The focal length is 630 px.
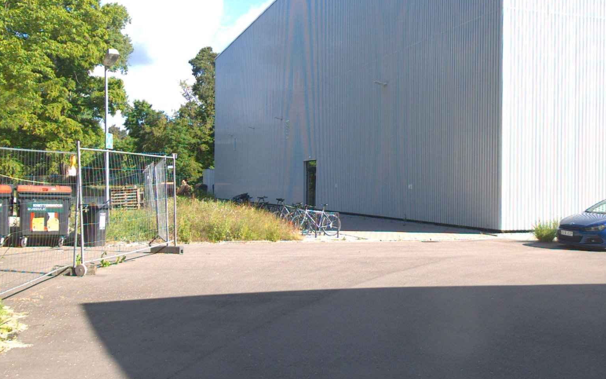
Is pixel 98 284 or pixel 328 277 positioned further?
pixel 328 277

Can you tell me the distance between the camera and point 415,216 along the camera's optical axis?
88.2 feet

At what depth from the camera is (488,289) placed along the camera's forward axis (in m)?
9.59

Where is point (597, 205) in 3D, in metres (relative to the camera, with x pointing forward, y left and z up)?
(18.37, -8.44, -0.46)

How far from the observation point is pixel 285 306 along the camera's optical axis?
7.90 metres

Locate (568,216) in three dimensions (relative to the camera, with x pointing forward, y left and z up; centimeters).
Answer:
(1794, -745, -73)

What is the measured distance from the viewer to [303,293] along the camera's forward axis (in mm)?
8797

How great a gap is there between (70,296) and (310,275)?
3.81m

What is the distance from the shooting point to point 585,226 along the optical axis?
17011 mm

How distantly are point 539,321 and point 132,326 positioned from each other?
15.3 ft

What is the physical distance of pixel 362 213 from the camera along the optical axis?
31852 millimetres

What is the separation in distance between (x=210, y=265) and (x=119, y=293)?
2915 millimetres

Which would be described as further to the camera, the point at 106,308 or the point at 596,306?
the point at 596,306

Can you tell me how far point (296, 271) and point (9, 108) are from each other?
16.7 metres

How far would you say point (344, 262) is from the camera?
12.2 metres

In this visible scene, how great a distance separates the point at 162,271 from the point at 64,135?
42.6 m

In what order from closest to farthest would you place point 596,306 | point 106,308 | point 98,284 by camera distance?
point 106,308 → point 596,306 → point 98,284

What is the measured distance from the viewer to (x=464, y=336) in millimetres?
6638

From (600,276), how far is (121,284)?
8447 mm

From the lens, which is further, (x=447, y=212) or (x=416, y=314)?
(x=447, y=212)

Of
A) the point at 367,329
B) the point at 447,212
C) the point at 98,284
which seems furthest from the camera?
the point at 447,212

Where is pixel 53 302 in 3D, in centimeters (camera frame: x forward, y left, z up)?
(819, 325, -140)

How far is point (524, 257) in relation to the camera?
14.0m
